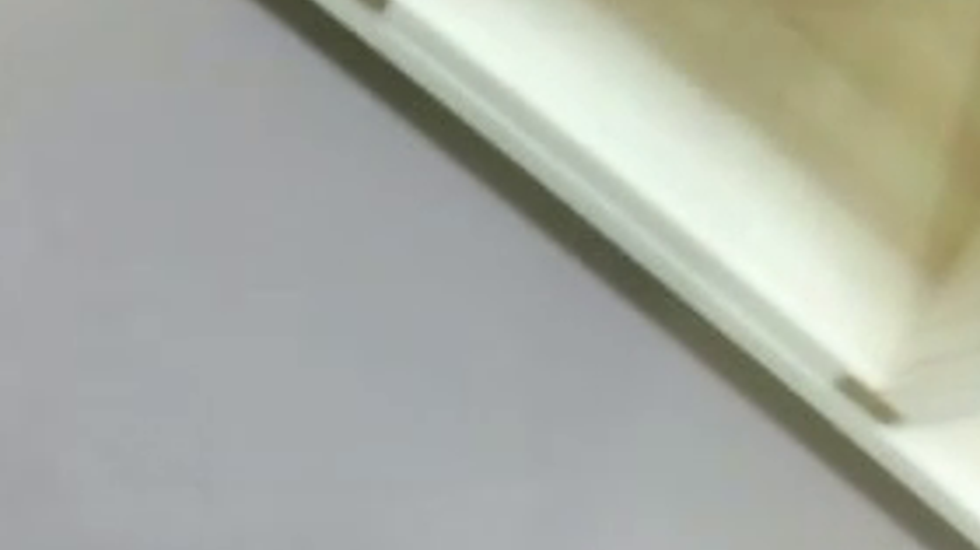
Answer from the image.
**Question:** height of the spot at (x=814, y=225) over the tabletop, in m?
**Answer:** around 0.07 m

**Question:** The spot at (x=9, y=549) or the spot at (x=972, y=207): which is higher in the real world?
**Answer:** the spot at (x=972, y=207)

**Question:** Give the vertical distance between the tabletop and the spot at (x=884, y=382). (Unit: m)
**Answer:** around 0.07 m

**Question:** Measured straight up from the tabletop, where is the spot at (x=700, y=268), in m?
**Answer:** around 0.06 m

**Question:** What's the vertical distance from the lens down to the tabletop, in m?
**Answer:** around 0.38 m

